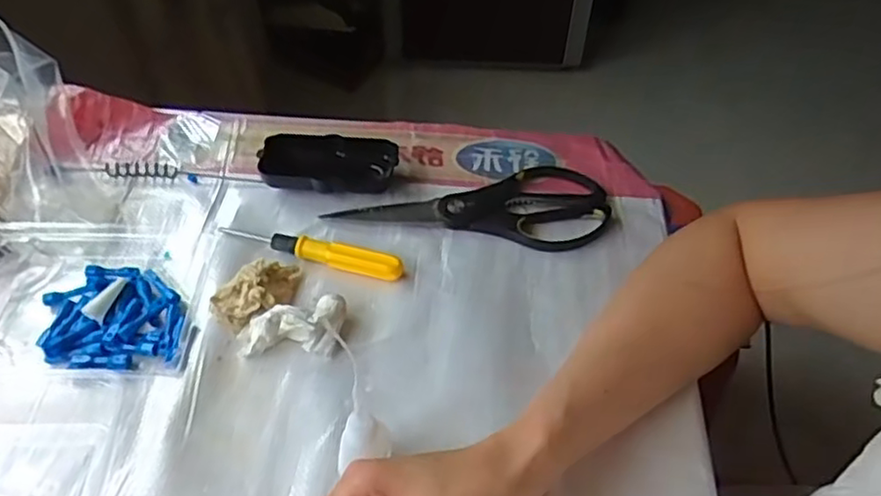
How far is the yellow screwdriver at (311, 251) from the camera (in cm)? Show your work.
Edges: (218, 227), (404, 271)
Physical size parallel to the image plane ≈ 14.4 cm
Size in pixels = √((404 - 218)² + (271 - 227)²) = 191 px
Focal length ≈ 670 px
Distance = focal length × physical size / size in pixels = 670 × 14.4 / 191 = 50.5 cm
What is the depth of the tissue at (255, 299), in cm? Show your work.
Edges: (214, 314), (299, 266)
Physical size parallel to the image plane ≈ 6.9 cm
Size in pixels = √((299 - 214)² + (314 - 266)²) = 98 px
Distance = focal length × physical size / size in pixels = 670 × 6.9 / 98 = 47.2 cm
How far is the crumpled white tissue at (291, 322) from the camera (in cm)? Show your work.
Edges: (244, 327), (343, 325)
Physical size parallel to the image plane ≈ 6.7 cm
Size in pixels = √((343 - 244)² + (327 - 325)²) = 99 px
Distance = focal length × physical size / size in pixels = 670 × 6.7 / 99 = 45.3 cm
